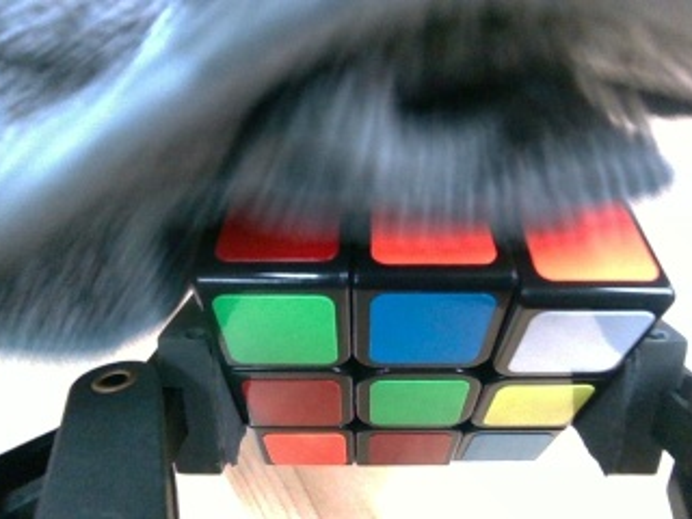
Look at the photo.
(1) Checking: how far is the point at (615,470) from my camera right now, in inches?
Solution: around 2.9 inches
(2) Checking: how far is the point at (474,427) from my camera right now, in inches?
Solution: around 3.3 inches
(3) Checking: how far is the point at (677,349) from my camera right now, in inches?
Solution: around 2.6 inches
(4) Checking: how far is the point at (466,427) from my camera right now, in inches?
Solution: around 3.3 inches
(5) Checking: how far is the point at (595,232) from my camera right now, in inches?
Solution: around 2.5 inches
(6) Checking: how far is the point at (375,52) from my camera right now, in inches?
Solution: around 2.4 inches
